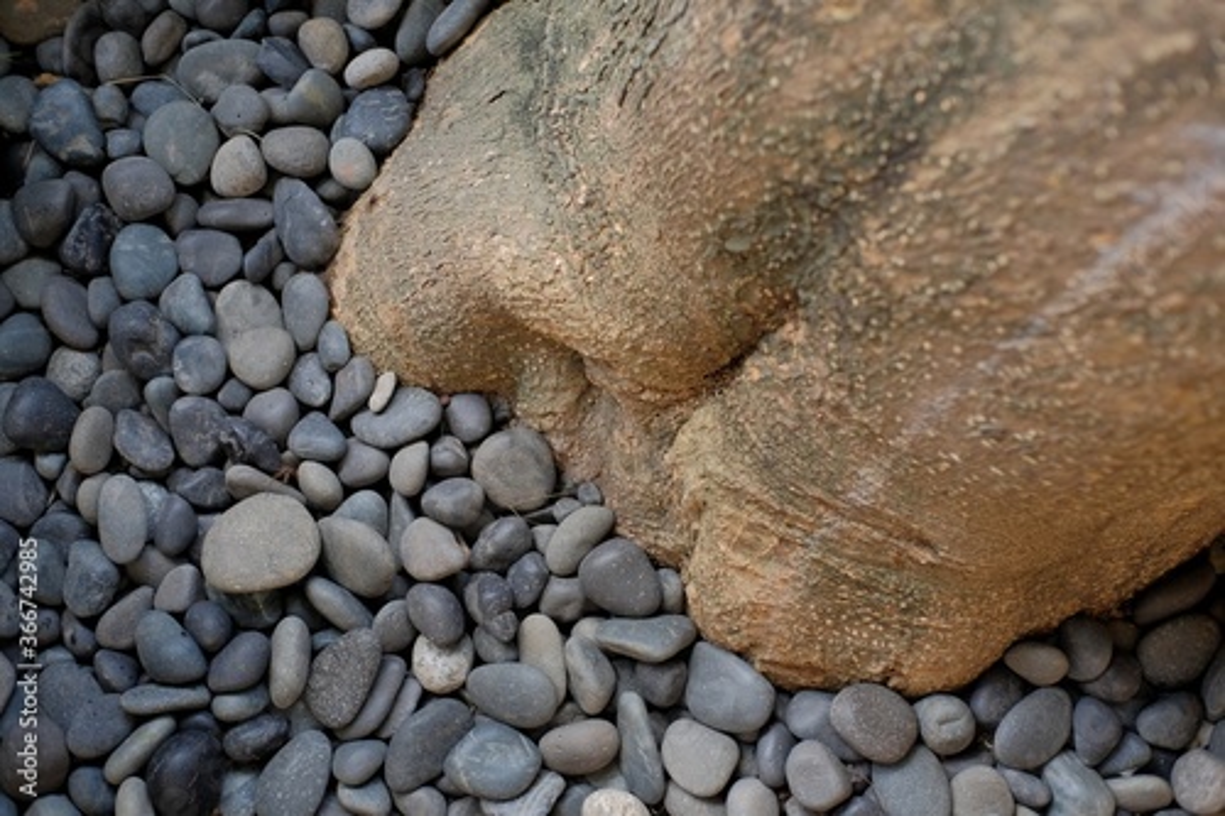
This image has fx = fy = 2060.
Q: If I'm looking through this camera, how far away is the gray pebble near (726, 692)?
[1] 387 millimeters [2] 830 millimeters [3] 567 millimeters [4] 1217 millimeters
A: 2
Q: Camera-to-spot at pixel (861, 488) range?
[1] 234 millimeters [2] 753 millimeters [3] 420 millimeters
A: 2
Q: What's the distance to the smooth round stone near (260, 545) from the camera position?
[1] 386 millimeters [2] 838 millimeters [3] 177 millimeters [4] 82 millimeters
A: 2
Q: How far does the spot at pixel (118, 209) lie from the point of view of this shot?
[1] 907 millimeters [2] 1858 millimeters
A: 1
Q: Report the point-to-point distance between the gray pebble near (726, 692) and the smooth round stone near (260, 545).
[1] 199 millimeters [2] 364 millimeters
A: 1
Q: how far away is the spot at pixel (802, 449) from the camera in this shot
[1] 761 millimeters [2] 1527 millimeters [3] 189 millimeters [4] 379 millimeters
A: 1
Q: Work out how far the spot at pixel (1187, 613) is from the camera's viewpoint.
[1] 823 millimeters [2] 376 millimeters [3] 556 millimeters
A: 1
